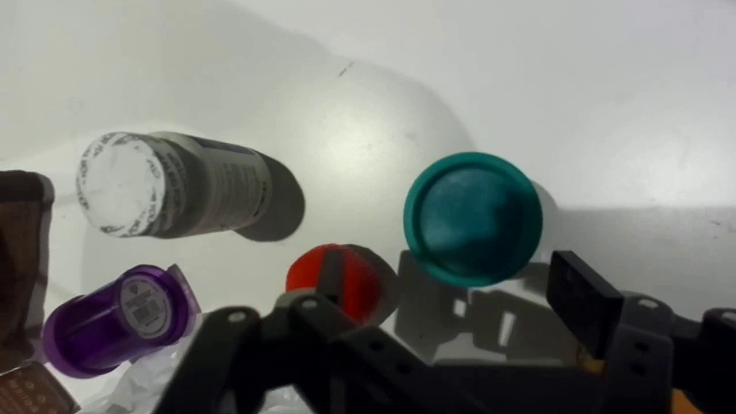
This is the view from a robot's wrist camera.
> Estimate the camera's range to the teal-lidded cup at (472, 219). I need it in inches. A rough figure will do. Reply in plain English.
Estimated at 6 inches.
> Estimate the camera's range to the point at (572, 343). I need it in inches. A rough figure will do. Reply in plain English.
Estimated at 8 inches.
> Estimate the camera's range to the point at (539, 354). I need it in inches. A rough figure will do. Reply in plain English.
Estimated at 8 inches.
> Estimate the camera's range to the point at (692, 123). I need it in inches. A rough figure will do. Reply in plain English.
Estimated at 7 inches.
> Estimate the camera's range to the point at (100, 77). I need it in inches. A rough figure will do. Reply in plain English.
Estimated at 10 inches.
